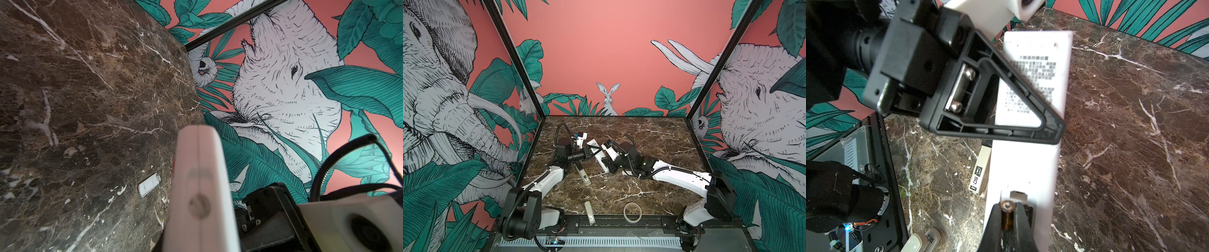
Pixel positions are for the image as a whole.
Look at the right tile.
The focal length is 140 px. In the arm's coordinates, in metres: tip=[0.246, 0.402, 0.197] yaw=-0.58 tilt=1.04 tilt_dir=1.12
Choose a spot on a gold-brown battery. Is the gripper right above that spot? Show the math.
Gold-brown battery: at (1007, 216)
Where the gripper would land: (1026, 219)
Error right in the picture ≈ 0.004 m
Error up in the picture ≈ -0.003 m
Picture right, in the arm's axes = (cos(yaw), sin(yaw)) = (cos(-0.58), sin(-0.58)) = (0.836, -0.548)
Picture up, in the arm's axes = (-sin(yaw), cos(yaw)) = (0.548, 0.836)
Move = error right · picture right + error up · picture up = 0.004 · (0.836, -0.548) + (-0.003) · (0.548, 0.836) = (0.002, -0.005) m
Goal = tip + move = (0.246, 0.402) + (0.002, -0.005) = (0.248, 0.397) m
Length of the move = √(0.002² + (-0.005)²) = 0.005 m
Lined up (within 0.02 m)? 0.005 < 0.02, so yes
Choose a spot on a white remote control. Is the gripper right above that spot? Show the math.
White remote control: at (1032, 83)
Where the gripper would land: (1026, 219)
Error right in the picture ≈ 0.027 m
Error up in the picture ≈ 0.070 m
Picture right, in the arm's axes = (cos(yaw), sin(yaw)) = (cos(-0.58), sin(-0.58)) = (0.836, -0.548)
Picture up, in the arm's axes = (-sin(yaw), cos(yaw)) = (0.548, 0.836)
Move = error right · picture right + error up · picture up = 0.027 · (0.836, -0.548) + 0.070 · (0.548, 0.836) = (0.061, 0.044) m
Goal = tip + move = (0.246, 0.402) + (0.061, 0.044) = (0.307, 0.446) m
Length of the move = √(0.061² + 0.044²) = 0.075 m
Lined up (within 0.02 m)? 0.075 ≥ 0.02, so no
